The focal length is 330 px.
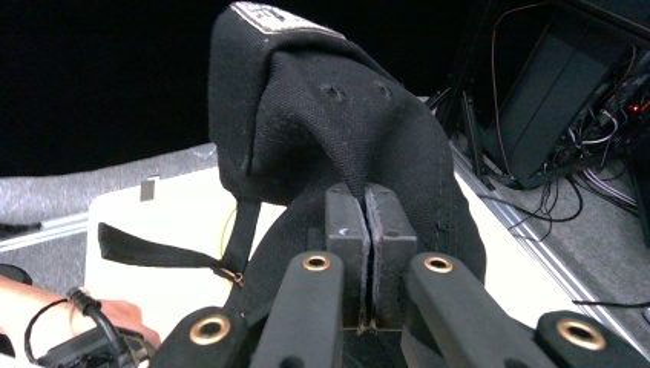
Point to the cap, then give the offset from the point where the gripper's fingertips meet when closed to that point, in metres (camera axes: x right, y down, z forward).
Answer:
[330, 131], offset (-0.007, -0.023, -0.006)

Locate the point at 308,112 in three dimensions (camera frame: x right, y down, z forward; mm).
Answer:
(-5, -23, 109)

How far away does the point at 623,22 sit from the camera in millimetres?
918

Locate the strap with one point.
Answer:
(161, 253)

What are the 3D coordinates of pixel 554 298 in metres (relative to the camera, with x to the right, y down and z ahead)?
(0.319, 0.159, 0.459)

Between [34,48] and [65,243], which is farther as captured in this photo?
[65,243]

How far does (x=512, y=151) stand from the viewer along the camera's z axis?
146.9cm

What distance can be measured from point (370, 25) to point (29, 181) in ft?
4.958

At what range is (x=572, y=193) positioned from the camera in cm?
154.6

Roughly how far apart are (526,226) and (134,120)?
1590mm

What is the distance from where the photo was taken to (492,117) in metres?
1.515

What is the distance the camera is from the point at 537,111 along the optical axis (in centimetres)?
130.8

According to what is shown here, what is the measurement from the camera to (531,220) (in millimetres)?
1428

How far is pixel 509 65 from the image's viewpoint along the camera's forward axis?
135.2 cm

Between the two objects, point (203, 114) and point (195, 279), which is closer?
point (195, 279)

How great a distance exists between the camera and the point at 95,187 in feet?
4.461

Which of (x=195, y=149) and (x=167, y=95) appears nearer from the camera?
(x=167, y=95)

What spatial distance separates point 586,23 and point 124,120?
1.546 metres

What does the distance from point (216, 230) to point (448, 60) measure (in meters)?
1.401
